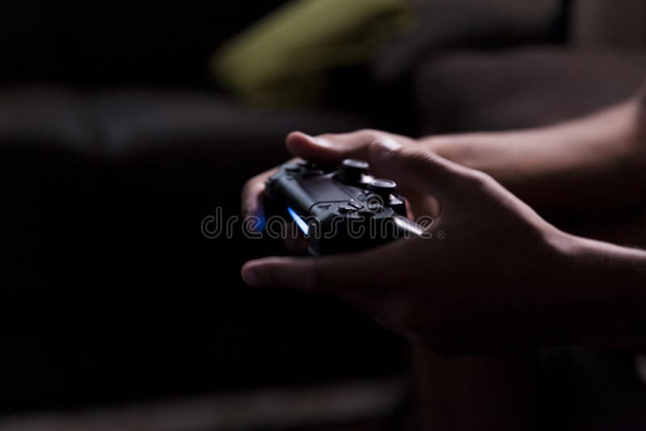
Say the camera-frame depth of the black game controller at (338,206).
61.2 cm
